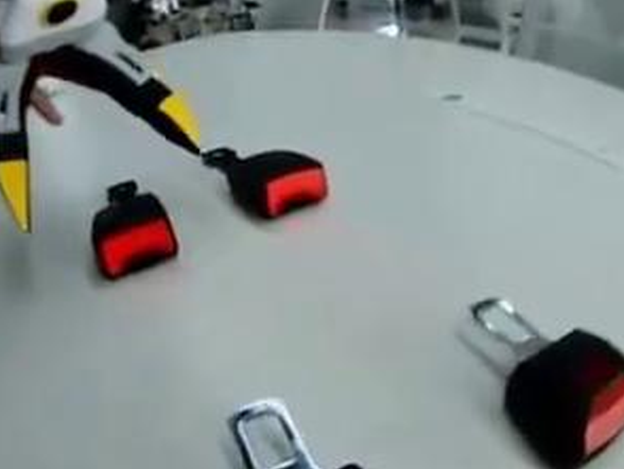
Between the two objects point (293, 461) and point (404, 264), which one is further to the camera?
point (404, 264)

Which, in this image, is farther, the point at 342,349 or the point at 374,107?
the point at 374,107

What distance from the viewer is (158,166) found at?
416 mm

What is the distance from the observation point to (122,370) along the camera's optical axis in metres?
0.19

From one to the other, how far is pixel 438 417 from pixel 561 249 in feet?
0.54

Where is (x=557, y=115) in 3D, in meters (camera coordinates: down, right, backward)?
(-0.181, 0.335, -0.540)

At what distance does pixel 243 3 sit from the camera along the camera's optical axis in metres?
5.92

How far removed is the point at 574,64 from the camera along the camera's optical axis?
2.948ft

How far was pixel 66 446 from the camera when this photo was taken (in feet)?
0.51

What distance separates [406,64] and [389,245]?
630mm

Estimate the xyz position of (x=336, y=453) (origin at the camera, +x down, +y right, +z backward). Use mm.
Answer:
(80, 11, -152)

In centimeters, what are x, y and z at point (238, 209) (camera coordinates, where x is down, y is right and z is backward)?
(-1.9, -5.2, -32.0)

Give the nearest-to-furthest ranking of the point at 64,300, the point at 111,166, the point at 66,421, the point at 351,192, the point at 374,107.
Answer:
the point at 66,421
the point at 64,300
the point at 351,192
the point at 111,166
the point at 374,107

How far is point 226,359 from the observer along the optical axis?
0.20 meters

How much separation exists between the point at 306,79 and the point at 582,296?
573 mm

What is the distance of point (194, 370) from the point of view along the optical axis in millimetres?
192

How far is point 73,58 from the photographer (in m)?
0.27

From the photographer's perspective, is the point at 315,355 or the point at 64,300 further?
the point at 64,300

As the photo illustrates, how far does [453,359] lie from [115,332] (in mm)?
171

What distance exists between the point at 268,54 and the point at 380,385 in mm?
956

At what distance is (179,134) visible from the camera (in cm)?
30.6

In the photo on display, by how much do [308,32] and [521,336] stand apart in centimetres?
138.3

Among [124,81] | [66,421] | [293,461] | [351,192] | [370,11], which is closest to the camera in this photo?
[293,461]
